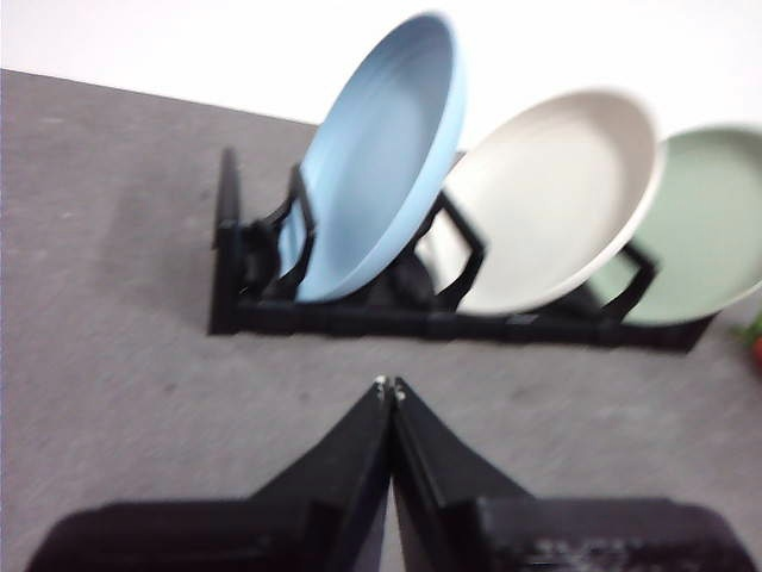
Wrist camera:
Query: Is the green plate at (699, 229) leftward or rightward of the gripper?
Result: It's right for the green plate at (699, 229).
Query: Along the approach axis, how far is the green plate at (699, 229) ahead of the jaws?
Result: Roughly 33.8 centimetres.
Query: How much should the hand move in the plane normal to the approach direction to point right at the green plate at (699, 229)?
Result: It's 26.5 centimetres to the right and 4.5 centimetres down.
